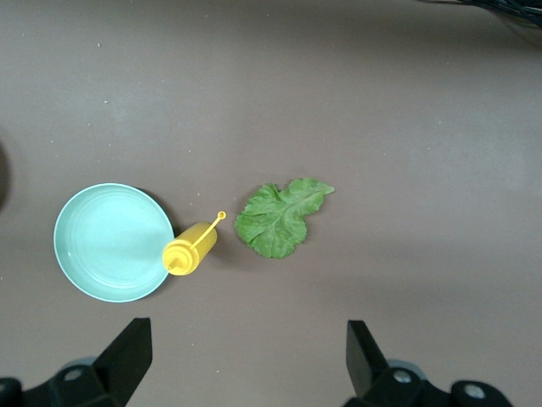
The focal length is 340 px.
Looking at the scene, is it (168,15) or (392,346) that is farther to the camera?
(392,346)

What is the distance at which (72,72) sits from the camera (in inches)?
21.18

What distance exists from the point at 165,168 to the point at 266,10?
29.8 centimetres

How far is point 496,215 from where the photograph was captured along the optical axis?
1.828 feet

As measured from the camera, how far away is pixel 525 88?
53.5cm

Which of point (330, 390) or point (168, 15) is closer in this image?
point (168, 15)

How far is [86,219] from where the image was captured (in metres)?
0.557

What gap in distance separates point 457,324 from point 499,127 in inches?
13.49

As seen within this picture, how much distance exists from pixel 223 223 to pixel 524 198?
1.665 feet

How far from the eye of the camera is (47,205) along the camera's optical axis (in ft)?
1.847

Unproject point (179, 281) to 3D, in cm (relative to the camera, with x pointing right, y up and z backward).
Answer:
(-15.7, -13.4, -57.5)

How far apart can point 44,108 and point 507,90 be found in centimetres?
75.4

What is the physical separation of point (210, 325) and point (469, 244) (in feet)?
1.539

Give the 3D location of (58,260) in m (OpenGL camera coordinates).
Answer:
(-0.348, -0.093, -0.544)

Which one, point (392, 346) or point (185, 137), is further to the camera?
point (392, 346)

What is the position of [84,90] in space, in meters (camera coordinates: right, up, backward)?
(-0.303, 0.183, -0.541)

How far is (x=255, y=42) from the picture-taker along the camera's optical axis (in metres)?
0.531

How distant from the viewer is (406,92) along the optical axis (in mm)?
537

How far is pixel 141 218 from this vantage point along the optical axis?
55.7cm

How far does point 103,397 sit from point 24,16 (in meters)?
0.656

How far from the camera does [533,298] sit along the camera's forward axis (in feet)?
1.876
